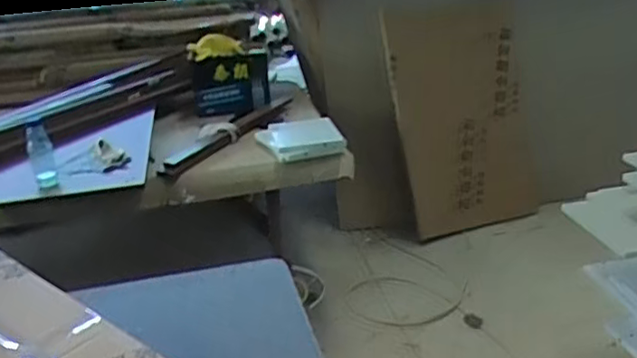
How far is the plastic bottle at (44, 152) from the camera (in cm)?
170.8
